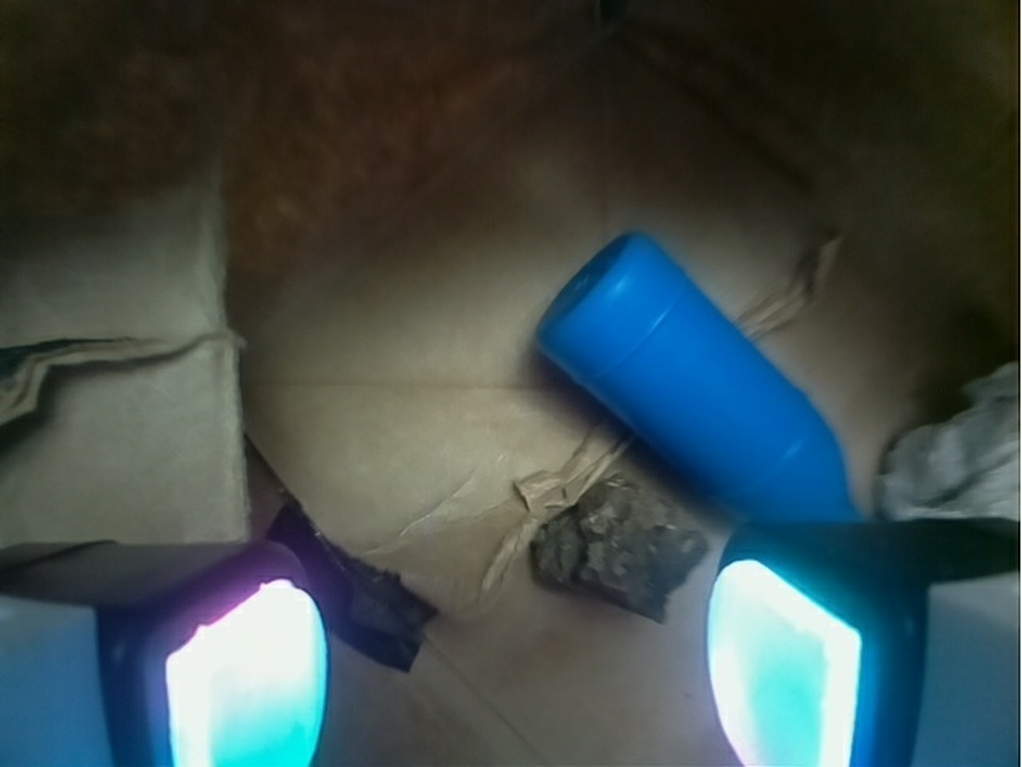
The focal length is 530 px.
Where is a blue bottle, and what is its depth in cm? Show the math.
Position in the image: (629, 328)
Edges: (662, 452), (761, 353)
Size in the image = √((761 - 662)² + (452 - 353)²) = 140 px
Physical size ≈ 3.0 cm
Depth = focal length × physical size / size in the image = 530 × 3.0 / 140 = 11.4 cm
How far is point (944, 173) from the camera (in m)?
0.120
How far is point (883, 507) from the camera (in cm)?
13.2
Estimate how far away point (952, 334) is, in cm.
13.6
